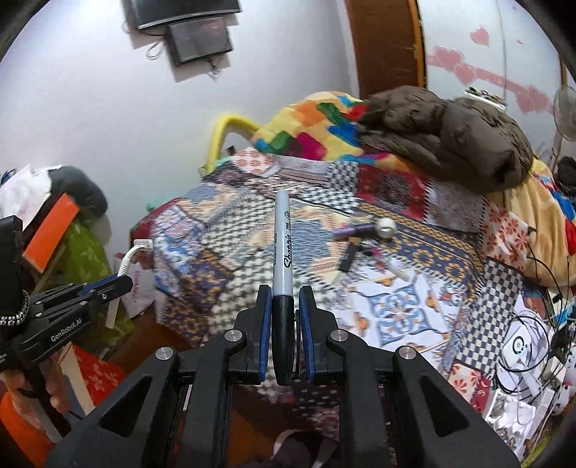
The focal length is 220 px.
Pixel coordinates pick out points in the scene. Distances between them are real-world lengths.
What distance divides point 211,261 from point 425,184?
53.1 centimetres

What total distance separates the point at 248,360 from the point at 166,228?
52.8 cm

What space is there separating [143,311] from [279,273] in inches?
44.70

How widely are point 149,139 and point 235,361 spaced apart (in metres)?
1.301

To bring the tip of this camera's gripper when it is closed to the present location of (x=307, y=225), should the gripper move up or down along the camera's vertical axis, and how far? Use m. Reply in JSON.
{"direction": "up", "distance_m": 0.063}

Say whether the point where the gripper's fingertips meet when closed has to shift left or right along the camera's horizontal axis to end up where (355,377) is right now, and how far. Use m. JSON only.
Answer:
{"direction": "right", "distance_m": 0.020}

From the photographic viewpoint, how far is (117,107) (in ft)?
2.485

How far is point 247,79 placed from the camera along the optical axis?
1.265 m

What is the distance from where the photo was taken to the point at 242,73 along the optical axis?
47.76 inches

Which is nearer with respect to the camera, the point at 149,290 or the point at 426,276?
the point at 426,276

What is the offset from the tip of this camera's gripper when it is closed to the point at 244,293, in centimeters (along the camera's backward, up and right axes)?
(-26.2, -6.4, -6.7)

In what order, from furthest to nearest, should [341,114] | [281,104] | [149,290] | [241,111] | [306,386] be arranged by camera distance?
[281,104] > [241,111] > [149,290] > [341,114] > [306,386]

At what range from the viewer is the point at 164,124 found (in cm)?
101.1

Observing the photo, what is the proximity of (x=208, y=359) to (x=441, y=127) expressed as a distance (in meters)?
0.564

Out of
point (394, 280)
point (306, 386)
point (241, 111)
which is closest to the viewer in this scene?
point (306, 386)

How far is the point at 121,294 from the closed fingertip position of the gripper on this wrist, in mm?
161

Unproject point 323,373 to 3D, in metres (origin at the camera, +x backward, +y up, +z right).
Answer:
(-0.061, -0.043, 0.014)

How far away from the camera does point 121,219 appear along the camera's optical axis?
1021 mm

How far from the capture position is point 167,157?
1.113 meters

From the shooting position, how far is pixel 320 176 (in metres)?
0.656

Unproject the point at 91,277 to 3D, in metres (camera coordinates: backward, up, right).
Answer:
(-0.592, -0.147, -0.705)

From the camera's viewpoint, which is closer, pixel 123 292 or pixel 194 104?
pixel 123 292

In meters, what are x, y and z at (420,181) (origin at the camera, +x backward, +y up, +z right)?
(-0.455, 0.139, 0.341)

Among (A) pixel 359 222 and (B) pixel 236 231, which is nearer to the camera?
(A) pixel 359 222

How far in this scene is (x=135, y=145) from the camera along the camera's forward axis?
934 mm

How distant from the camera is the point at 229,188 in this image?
653 mm

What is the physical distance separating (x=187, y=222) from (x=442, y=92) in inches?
84.13
